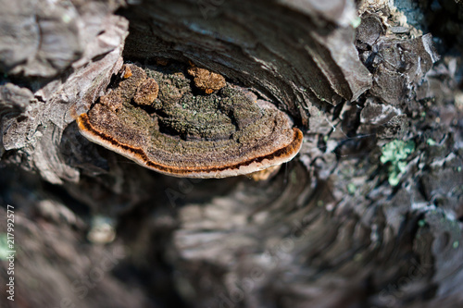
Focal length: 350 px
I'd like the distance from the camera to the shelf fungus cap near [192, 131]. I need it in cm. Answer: approximately 10.4 cm
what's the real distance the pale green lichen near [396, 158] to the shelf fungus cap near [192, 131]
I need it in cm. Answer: approximately 7.8 cm
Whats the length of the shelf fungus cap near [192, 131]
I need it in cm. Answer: approximately 6.5 cm
